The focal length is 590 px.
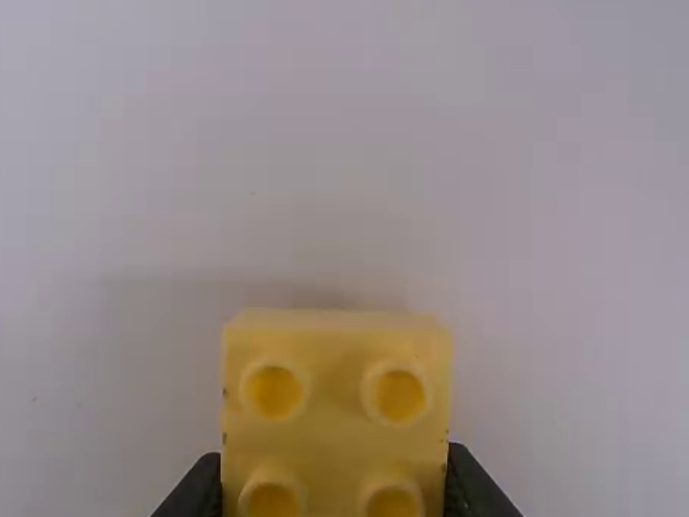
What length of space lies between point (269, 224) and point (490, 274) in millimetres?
43

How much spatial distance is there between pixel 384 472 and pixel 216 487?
0.076 feet

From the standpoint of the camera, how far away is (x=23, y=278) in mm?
111

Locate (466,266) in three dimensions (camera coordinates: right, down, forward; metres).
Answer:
(0.023, 0.002, 0.112)

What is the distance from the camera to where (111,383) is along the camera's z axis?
0.110 m

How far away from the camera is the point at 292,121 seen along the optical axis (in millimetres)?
112

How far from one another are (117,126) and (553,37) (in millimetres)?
85

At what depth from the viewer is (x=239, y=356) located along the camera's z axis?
0.265 feet

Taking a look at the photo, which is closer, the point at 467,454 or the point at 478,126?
the point at 467,454

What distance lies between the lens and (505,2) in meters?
0.114

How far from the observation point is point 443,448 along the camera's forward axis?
0.266 ft

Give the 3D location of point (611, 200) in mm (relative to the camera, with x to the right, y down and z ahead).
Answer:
(51, -11, 113)

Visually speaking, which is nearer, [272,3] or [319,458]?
[319,458]

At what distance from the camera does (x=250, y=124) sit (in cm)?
11.2

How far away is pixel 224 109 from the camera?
112 mm

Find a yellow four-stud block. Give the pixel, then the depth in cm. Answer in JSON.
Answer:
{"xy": [336, 452], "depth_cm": 8.0}

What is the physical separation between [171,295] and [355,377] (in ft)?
0.156
